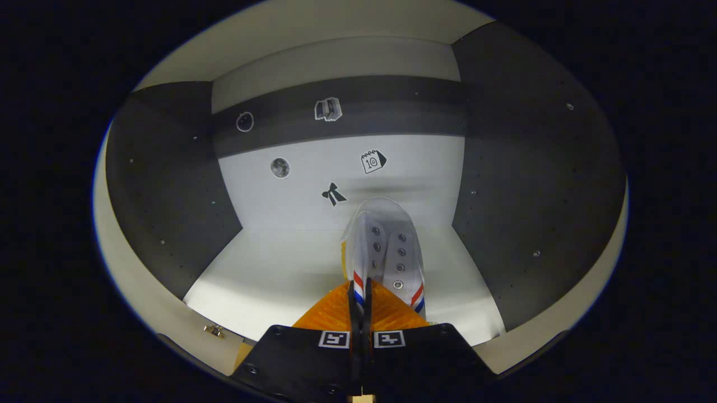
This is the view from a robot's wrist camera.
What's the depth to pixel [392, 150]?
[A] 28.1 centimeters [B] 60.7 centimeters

A

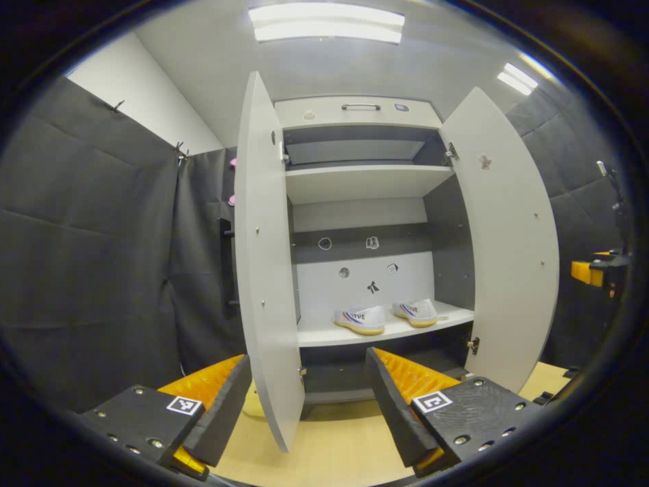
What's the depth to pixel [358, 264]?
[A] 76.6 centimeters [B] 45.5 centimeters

A

